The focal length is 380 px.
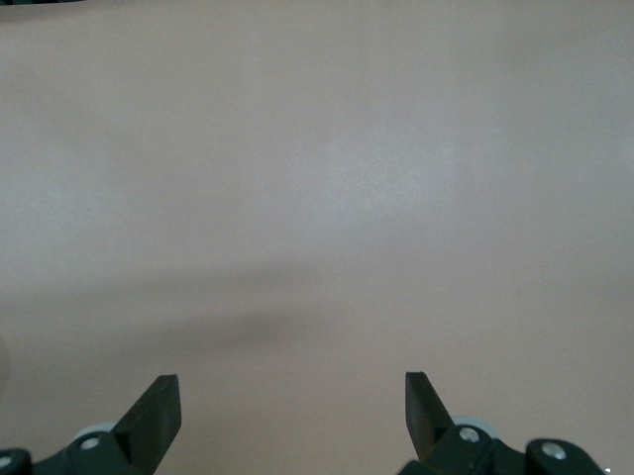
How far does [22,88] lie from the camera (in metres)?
0.59

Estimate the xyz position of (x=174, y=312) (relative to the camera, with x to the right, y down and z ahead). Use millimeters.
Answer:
(-232, 117, 613)

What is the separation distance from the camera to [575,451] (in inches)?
3.70

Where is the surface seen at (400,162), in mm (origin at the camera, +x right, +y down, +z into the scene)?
(127, -119, 600)

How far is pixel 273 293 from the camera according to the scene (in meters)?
0.61

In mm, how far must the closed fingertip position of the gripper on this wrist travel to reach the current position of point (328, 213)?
452

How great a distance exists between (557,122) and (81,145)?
747 mm

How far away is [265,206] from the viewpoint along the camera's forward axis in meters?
0.60

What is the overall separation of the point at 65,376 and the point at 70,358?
31 mm

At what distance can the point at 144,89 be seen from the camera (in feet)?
1.94

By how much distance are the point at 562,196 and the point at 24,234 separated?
0.86 meters

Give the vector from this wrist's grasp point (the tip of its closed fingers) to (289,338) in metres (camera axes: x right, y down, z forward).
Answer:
(-0.037, 0.101, 0.452)

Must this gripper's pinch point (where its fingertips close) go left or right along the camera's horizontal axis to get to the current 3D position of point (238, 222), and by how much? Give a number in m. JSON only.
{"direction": "left", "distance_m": 0.117}

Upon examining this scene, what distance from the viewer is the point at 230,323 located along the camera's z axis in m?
0.61

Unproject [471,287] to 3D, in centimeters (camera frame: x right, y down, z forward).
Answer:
(24.3, 7.8, 61.2)

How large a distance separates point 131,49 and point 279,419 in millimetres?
631

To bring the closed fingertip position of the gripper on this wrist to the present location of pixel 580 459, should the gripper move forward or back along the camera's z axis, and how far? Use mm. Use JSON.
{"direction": "back", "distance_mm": 72}

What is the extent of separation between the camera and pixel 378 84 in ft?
1.94

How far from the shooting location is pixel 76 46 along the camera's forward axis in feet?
1.93

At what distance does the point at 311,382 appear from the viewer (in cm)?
62.1

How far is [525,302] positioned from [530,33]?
42.2 centimetres

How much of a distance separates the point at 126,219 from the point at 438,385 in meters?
0.57
